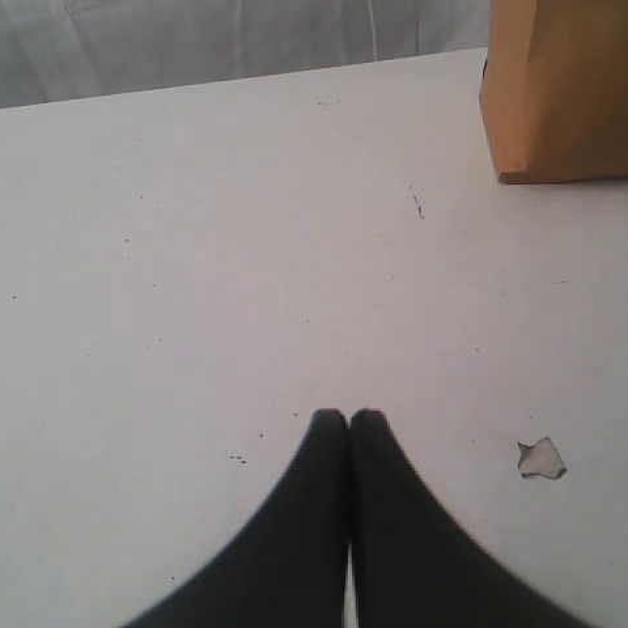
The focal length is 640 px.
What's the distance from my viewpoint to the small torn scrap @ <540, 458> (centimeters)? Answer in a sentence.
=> It's roughly 29.6 cm from the lens.
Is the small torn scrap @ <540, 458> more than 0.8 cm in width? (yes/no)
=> yes
